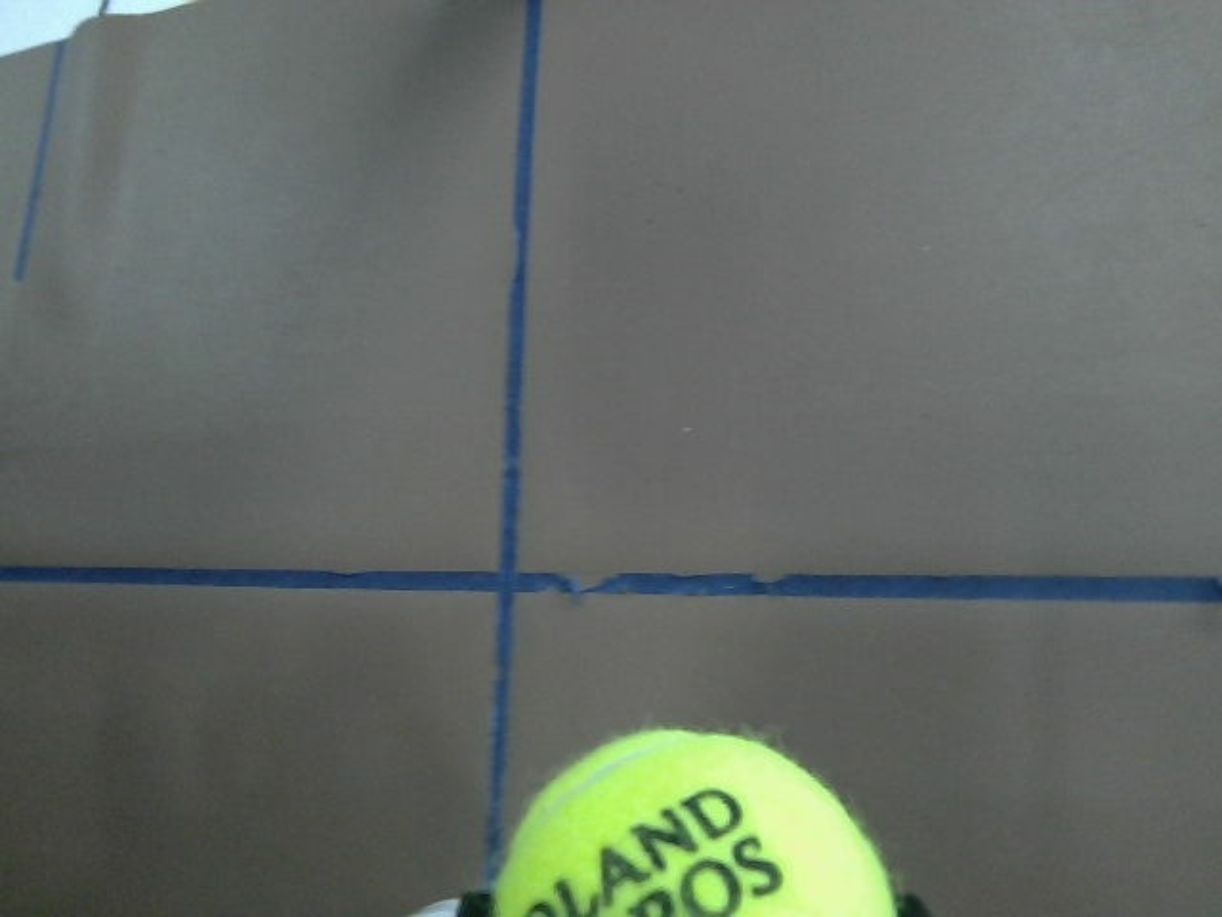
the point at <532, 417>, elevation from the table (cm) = 0.0
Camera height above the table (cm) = 40.1
